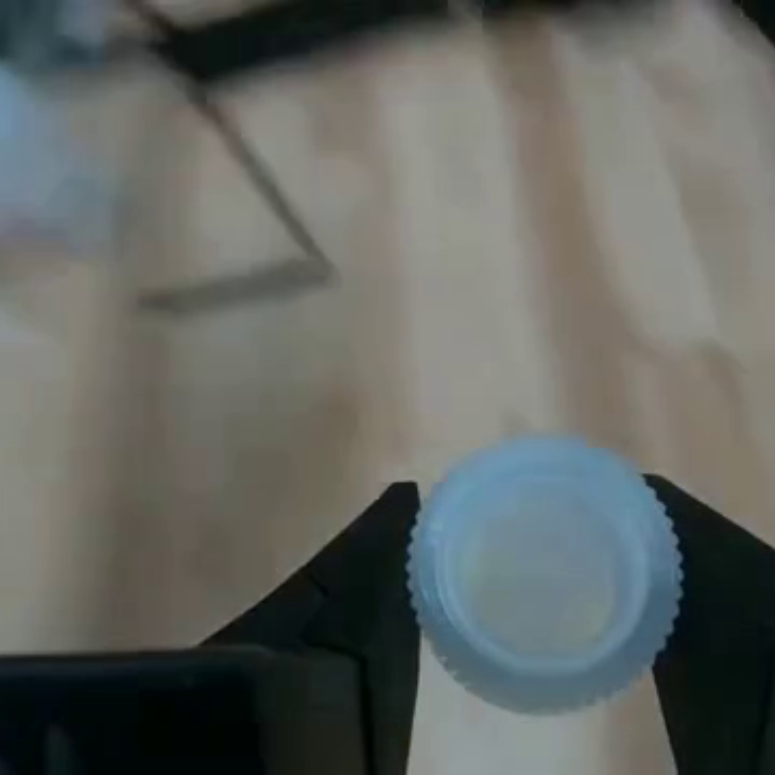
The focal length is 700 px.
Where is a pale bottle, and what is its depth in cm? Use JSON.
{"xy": [545, 571], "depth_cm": 8.0}
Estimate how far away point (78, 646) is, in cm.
34.3
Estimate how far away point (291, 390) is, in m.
0.38
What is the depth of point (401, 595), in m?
0.08
